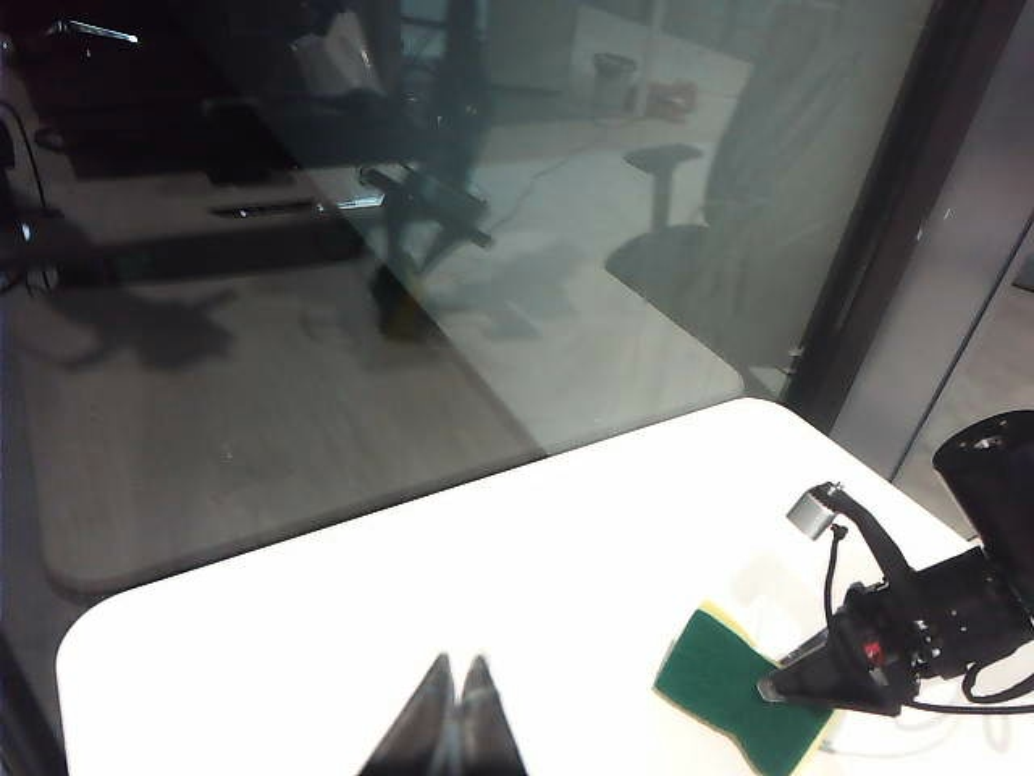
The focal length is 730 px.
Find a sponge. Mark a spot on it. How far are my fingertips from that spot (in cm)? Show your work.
Where the fingertips would meet: pixel (459, 683), depth ≈ 9.5 cm
Sponge: pixel (735, 687), depth ≈ 51.7 cm
Ahead = object depth - fingertip depth = 51.7 - 9.5 = 42.2 cm
Right of the fingertips ≈ 15.3 cm
Down from the fingertips ≈ 17.1 cm
Total distance = √(ahead² + right² + down²) = √(42.2² + 15.3² + 17.1²) = 48.0 cm
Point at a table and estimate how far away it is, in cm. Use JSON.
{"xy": [406, 584], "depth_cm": 57.7}
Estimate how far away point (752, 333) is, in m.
0.836
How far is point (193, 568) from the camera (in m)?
0.583
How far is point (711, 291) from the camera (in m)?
0.752
